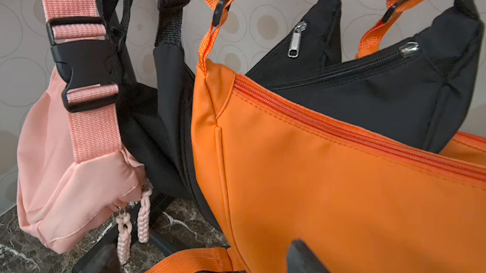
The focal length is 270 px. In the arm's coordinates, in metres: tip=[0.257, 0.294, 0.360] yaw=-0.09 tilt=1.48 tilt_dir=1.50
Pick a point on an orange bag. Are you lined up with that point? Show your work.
Orange bag: at (449, 238)
Spot straight below the gripper: below the image
Gap right in the image ≈ 0.137 m
Gap up in the image ≈ 0.043 m
Image right, in the arm's axes = (cos(yaw), sin(yaw)) = (cos(-0.09), sin(-0.09)) = (0.996, -0.090)
Image up, in the arm's axes = (-sin(yaw), cos(yaw)) = (0.090, 0.996)
Move = gap right * image right + gap up * image up = 0.137 * (0.996, -0.090) + 0.043 * (0.090, 0.996) = (0.140, 0.030) m
New position = tip + move = (0.257, 0.294) + (0.140, 0.030) = (0.397, 0.324) m
Distance to move = sqrt(0.140^2 + 0.030^2) = 0.143 m
Lined up (within 0.02 m)? 0.143 >= 0.02, so no
